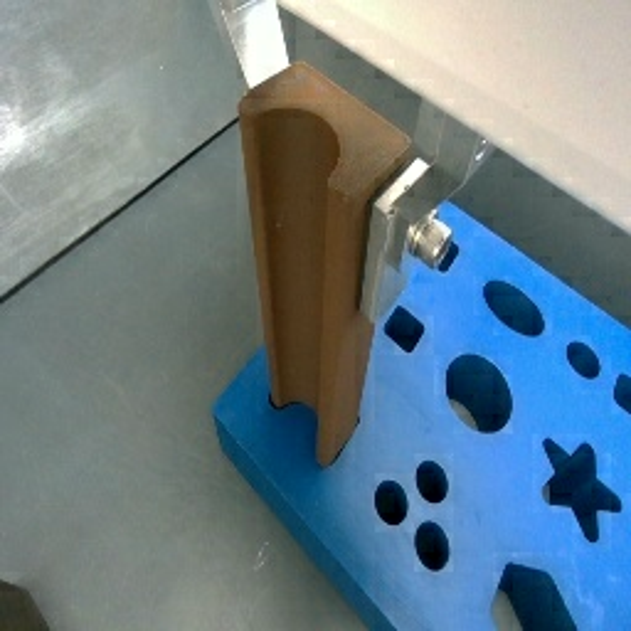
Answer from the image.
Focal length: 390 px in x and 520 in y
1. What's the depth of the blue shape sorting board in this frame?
That's 23.5 centimeters.
